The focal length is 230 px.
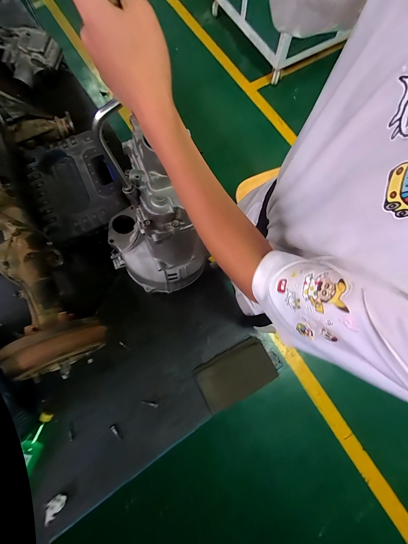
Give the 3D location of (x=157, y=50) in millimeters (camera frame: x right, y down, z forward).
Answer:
(-44, -208, 220)

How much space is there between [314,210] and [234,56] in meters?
2.199

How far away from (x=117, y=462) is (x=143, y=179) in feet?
2.363

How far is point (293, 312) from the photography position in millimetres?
248

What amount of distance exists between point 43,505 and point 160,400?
364mm

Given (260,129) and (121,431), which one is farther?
(260,129)

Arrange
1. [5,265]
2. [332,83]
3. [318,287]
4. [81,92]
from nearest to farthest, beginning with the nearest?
[318,287]
[332,83]
[5,265]
[81,92]

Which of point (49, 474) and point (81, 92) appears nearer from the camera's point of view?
point (49, 474)

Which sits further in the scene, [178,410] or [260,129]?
[260,129]

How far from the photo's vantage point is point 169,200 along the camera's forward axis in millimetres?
415

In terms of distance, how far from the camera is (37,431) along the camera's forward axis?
62.3 centimetres

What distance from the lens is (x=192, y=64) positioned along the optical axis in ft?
5.664

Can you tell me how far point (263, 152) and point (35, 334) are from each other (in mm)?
2100

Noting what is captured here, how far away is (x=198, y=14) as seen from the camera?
74.78 inches

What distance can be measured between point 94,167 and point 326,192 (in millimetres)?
770

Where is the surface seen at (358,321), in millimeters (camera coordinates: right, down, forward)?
(124, 40, 189)

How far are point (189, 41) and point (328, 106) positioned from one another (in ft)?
6.757

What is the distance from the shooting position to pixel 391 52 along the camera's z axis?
7.16 inches

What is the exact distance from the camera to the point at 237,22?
1801 mm

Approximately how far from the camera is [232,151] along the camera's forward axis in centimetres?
200.3

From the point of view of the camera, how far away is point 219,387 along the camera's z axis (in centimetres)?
66.3

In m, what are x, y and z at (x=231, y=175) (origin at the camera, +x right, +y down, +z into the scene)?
(0.241, -0.829, 2.017)

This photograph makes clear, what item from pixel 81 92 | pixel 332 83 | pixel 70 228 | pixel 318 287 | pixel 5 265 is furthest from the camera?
pixel 81 92
